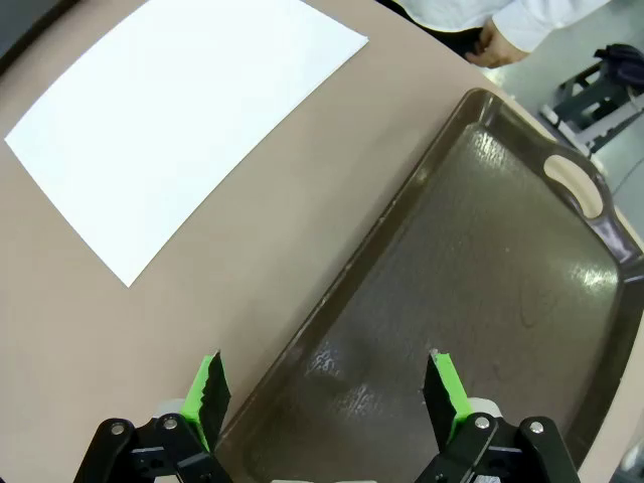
Q: what is distance of the spot at pixel (319, 421) to the camera
1: 11.9 centimetres 2: 23.5 centimetres 3: 46.3 centimetres
A: 2
Q: what is distance of the spot at pixel (485, 59) to the camera
1: 24.5 centimetres 2: 210.0 centimetres 3: 102.6 centimetres 4: 50.1 centimetres
A: 4
Q: what is distance of the spot at pixel (610, 383) to the camera
1: 83.0 centimetres 2: 25.9 centimetres 3: 14.5 centimetres 4: 46.4 centimetres
A: 2
Q: what is distance of the spot at pixel (73, 74) to the camera
1: 256.2 centimetres 2: 55.2 centimetres 3: 25.6 centimetres 4: 118.9 centimetres
A: 3
Q: what is distance of the spot at pixel (107, 120) to the camera
1: 133.1 centimetres 2: 44.1 centimetres 3: 25.4 centimetres 4: 76.6 centimetres
A: 3
Q: what is distance of the spot at pixel (421, 229) to the camera
1: 27.1 centimetres 2: 57.3 centimetres
A: 1
Q: Depth estimate for the spot at pixel (346, 391), please.
1: 24.2 centimetres 2: 34.9 centimetres
A: 1
